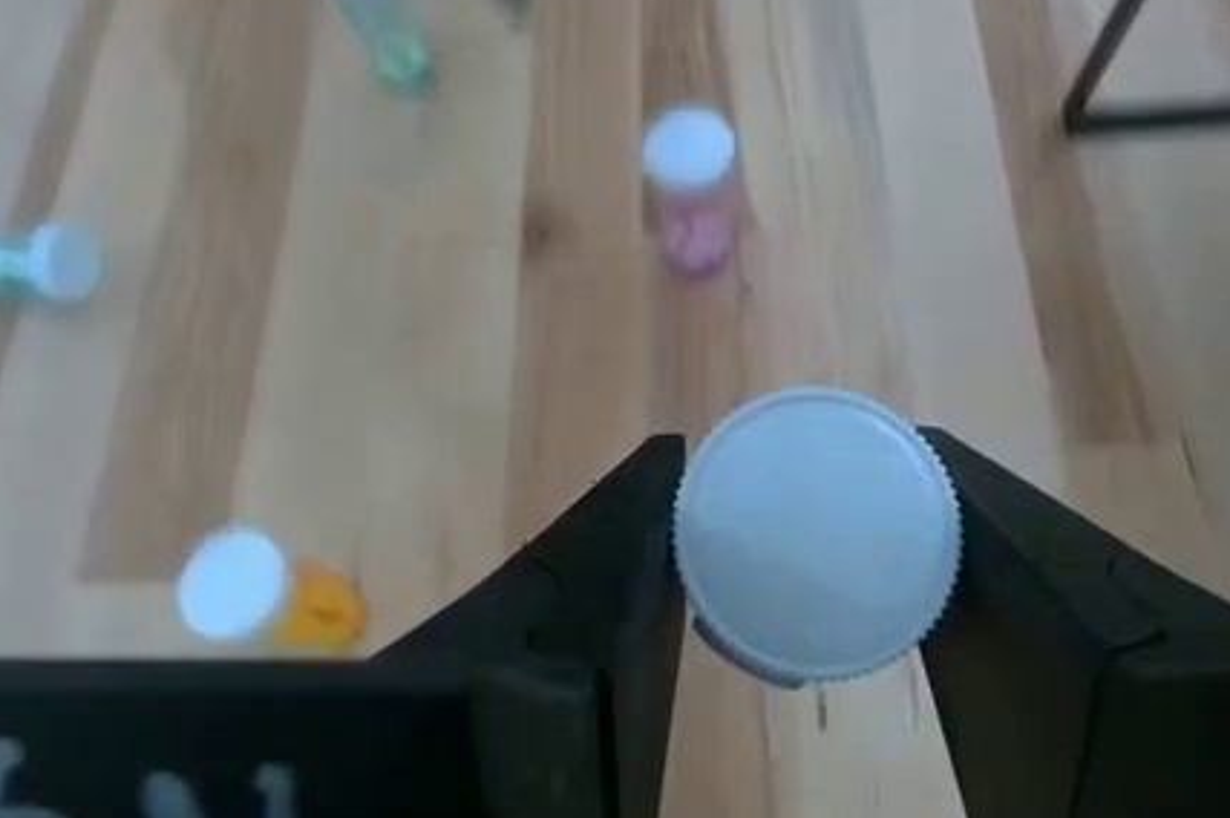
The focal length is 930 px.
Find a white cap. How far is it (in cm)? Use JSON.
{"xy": [819, 537], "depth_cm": 8.3}
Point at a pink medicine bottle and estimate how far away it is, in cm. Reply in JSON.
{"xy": [692, 148], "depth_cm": 27.0}
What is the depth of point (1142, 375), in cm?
30.1
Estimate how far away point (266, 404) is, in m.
0.308
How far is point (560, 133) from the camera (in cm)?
35.0
